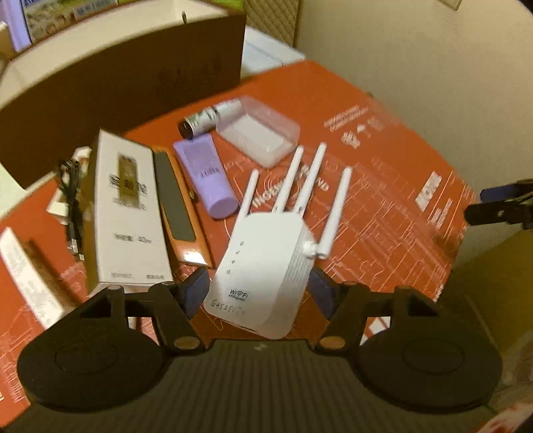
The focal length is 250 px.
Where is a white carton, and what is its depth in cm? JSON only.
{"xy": [128, 213], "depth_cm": 17.1}
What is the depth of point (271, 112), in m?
0.28
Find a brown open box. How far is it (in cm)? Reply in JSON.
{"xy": [110, 90], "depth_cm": 21.1}
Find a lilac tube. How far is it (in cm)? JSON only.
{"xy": [208, 177], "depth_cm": 22.0}
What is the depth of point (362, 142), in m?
0.31
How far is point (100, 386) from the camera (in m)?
0.04
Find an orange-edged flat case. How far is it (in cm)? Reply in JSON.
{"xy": [176, 203], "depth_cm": 21.3}
